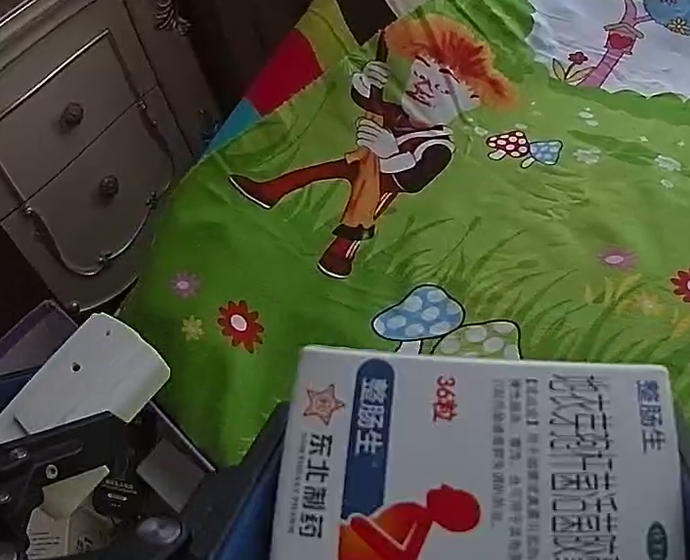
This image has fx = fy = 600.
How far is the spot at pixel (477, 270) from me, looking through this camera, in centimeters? 37.7
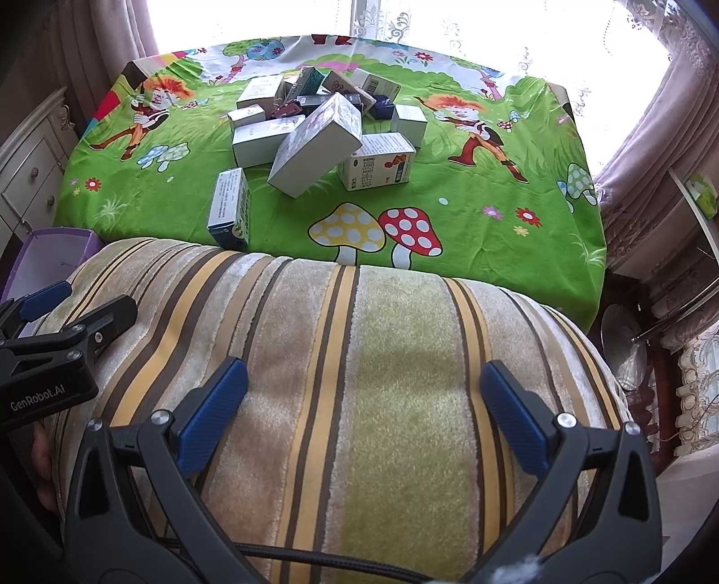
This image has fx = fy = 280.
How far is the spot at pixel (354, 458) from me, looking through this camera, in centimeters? 8.3
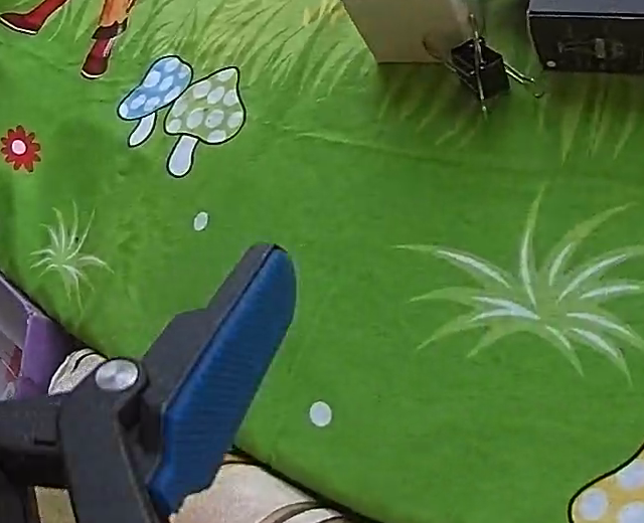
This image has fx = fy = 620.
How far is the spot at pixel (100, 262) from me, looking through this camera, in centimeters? 32.7
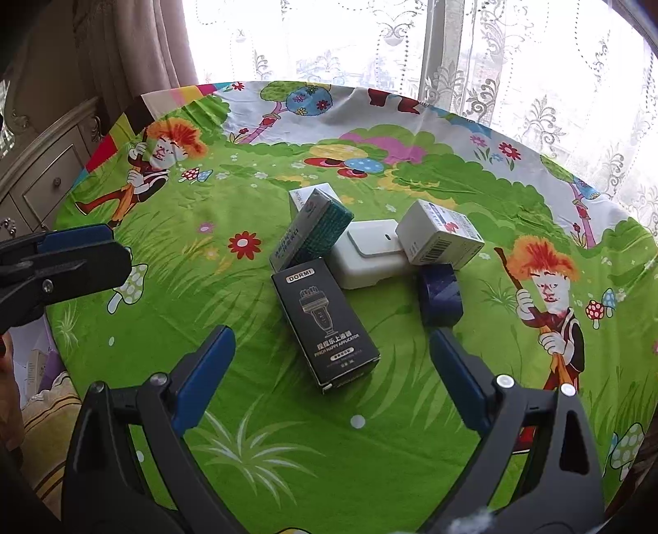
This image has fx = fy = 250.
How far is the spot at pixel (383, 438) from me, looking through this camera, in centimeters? 13.4
